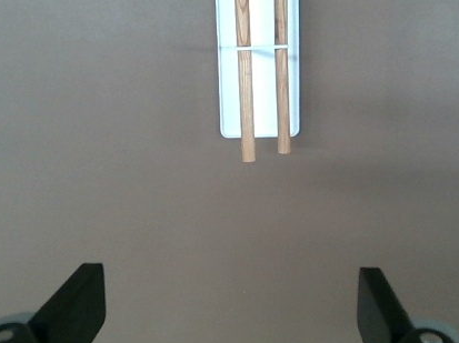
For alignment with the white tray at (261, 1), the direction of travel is right.
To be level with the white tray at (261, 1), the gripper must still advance 39.0 centimeters.
